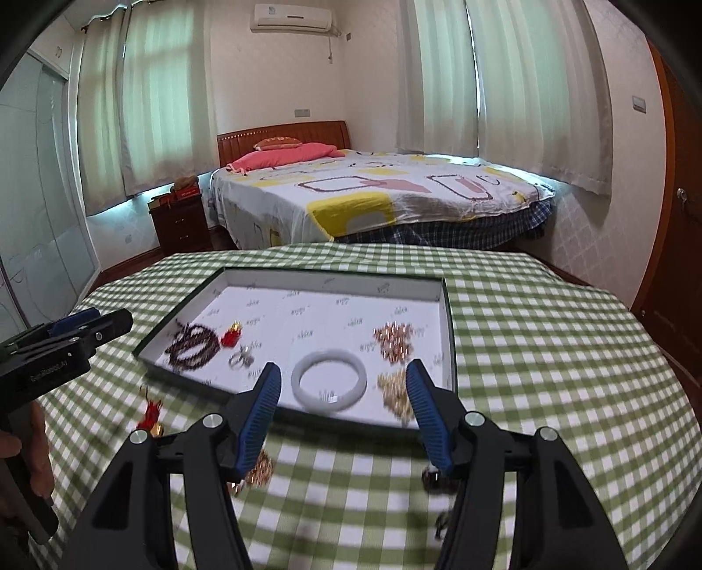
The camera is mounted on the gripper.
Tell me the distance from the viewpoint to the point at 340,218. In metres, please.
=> Approximately 0.580 metres.
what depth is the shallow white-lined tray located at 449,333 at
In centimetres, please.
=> Depth: 24.7 centimetres.
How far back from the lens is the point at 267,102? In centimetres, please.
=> Close to 203.3 centimetres.
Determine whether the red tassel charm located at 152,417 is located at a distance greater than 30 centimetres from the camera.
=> No.
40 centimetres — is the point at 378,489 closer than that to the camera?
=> Yes.
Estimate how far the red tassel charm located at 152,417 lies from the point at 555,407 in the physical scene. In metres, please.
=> Close to 0.393 metres.
